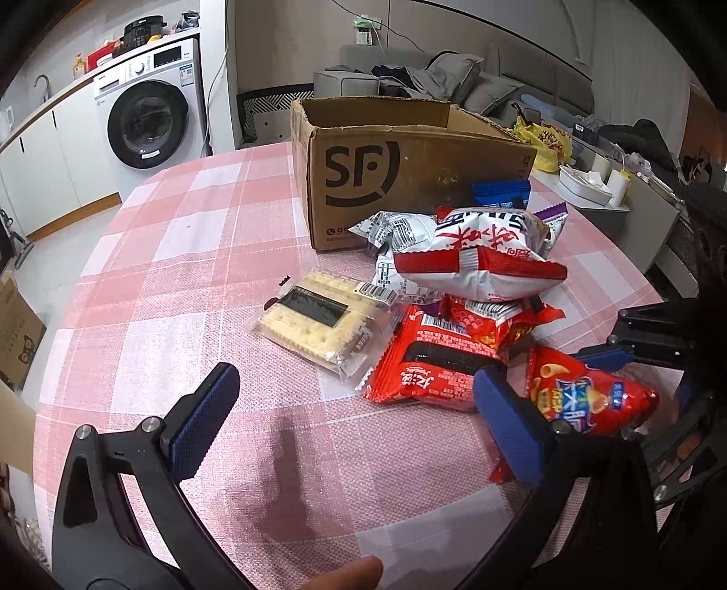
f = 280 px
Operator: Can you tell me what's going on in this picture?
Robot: A gripper is held over a table with a pink and white checked cloth, where packaged snacks are piled in front of an open cardboard box, with a kitchen area and a sofa behind.
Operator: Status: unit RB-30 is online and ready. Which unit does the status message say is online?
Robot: RB-30
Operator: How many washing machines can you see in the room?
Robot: There is one washing machine.
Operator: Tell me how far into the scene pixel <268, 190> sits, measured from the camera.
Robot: 0.38 m or so.
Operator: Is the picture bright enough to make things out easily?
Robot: Yes, the scene is well lit and the things in the foreground are easy to make out.
